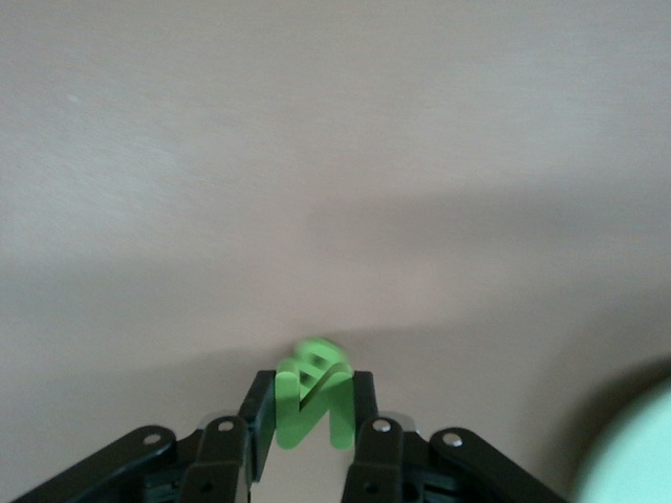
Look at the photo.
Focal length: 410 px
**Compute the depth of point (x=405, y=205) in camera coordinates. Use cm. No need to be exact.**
approximately 21cm

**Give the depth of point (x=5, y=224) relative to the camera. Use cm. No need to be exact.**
approximately 20cm

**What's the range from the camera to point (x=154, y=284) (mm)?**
approximately 210mm

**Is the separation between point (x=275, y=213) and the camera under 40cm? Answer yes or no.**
yes

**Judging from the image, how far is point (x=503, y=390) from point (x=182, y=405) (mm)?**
approximately 177mm

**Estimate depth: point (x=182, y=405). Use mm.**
approximately 221mm

